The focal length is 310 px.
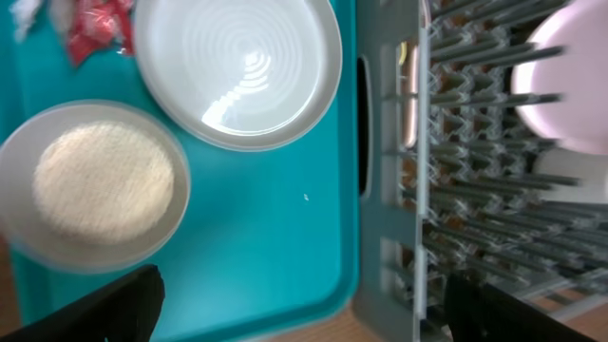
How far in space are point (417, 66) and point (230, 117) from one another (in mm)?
172

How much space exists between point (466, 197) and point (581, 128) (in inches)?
5.84

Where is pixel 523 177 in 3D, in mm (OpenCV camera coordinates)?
(318, 8, 445)

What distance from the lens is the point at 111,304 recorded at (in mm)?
70

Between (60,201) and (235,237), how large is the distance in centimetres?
14.6

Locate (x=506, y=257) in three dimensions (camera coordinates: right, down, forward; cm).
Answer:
(28.9, 12.4, 43.8)

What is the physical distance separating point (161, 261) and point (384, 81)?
0.882 feet

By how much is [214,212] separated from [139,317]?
0.218 m

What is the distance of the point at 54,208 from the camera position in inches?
9.27

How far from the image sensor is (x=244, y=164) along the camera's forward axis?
0.303 metres

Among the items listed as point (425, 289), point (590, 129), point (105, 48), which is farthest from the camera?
point (590, 129)

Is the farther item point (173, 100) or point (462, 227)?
point (462, 227)

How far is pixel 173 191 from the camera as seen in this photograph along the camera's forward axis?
26.6cm

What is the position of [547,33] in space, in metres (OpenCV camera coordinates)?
(0.295, -0.168, 0.372)

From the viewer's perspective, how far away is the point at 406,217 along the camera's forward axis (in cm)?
28.7

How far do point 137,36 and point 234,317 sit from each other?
274 mm

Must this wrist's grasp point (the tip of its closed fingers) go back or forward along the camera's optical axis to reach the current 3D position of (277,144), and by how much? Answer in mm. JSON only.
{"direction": "forward", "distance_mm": 204}

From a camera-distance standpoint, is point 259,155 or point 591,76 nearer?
point 259,155

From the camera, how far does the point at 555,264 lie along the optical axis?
1.515 feet

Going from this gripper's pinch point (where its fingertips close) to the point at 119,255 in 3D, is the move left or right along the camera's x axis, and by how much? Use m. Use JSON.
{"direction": "left", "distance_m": 0.144}

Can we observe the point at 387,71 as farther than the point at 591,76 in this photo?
No

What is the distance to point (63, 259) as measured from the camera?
0.712ft

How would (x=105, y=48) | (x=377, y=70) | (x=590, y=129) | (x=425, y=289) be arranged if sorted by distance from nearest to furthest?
1. (x=105, y=48)
2. (x=425, y=289)
3. (x=377, y=70)
4. (x=590, y=129)

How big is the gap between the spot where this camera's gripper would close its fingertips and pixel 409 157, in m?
0.212

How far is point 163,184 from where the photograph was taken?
0.265 meters

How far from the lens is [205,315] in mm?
304

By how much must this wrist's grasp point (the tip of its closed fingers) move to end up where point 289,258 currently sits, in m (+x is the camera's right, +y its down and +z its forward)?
(-0.016, 0.060, 0.237)
